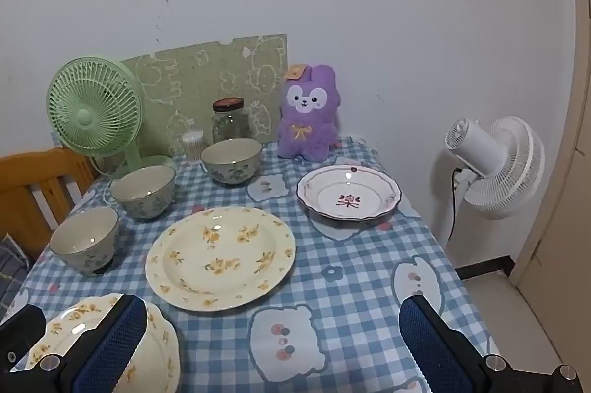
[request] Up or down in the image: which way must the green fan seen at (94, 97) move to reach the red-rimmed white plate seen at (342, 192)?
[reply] down
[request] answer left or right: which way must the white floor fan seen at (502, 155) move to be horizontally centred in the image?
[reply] left
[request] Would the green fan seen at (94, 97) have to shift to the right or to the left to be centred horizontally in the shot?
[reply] right
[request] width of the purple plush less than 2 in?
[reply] no
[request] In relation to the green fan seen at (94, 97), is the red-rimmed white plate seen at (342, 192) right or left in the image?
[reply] right
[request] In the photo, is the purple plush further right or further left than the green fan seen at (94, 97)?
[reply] right
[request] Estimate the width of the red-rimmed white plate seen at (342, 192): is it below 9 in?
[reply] yes
